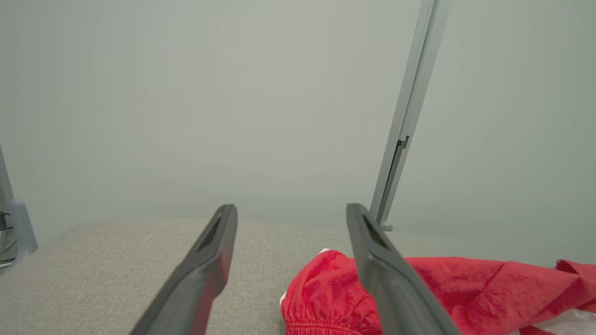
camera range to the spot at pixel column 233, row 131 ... 0.68 m.
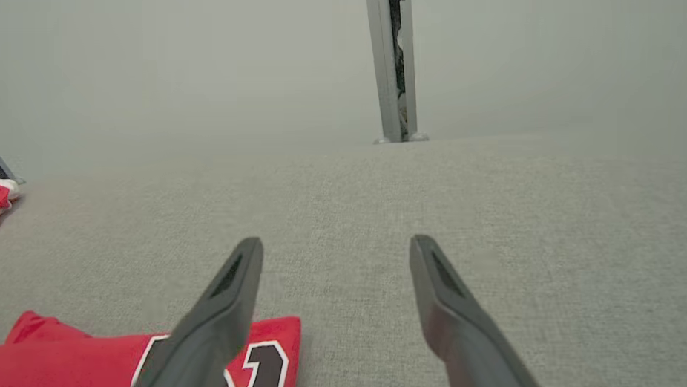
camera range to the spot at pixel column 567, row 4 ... 0.56 m.
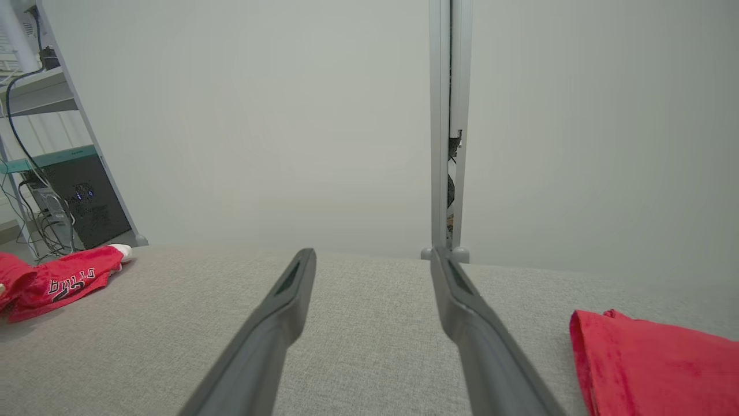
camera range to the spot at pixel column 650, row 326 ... 0.20 m.
